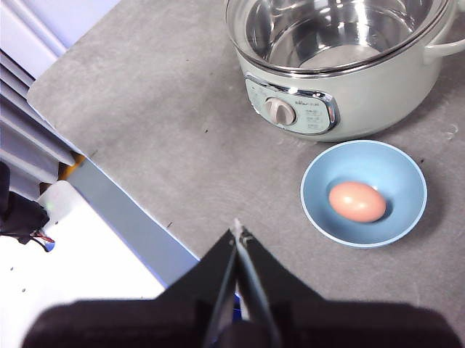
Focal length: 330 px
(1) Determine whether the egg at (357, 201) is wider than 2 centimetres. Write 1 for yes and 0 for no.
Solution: 1
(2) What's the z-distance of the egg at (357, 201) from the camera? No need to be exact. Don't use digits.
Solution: Thirty-five centimetres.
